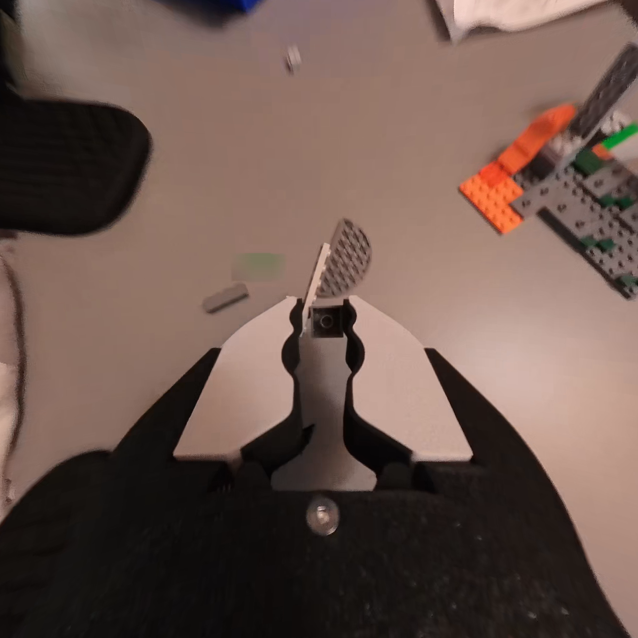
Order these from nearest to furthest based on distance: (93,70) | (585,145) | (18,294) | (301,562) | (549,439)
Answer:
(301,562)
(549,439)
(585,145)
(18,294)
(93,70)

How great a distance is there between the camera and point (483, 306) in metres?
0.188

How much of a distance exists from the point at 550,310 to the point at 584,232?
2.30 inches

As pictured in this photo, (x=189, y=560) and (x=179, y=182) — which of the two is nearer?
(x=189, y=560)

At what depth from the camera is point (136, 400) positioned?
0.660 ft

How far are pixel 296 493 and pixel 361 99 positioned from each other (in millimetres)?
295

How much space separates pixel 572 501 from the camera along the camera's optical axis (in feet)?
0.509

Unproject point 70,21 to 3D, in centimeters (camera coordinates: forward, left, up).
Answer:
(31.5, 27.6, 33.0)

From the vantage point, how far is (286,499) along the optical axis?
5.2 centimetres

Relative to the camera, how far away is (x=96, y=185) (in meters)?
0.230

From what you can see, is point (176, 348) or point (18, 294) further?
point (18, 294)

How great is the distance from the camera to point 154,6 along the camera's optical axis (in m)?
0.305

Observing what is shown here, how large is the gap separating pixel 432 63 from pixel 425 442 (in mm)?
315

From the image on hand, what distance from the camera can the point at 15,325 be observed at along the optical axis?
0.728ft

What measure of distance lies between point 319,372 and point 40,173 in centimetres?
28.6

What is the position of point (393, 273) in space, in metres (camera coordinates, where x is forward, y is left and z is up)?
(0.201, -0.053, 0.032)

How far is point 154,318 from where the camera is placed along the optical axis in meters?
0.215

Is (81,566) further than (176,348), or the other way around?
(176,348)

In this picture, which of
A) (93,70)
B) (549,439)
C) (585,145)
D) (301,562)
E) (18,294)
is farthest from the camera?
(93,70)

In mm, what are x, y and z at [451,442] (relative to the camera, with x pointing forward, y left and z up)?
(65, -31, -29)

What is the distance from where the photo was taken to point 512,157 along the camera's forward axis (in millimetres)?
197

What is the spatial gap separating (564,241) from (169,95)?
0.360 m

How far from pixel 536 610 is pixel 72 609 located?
0.223 ft
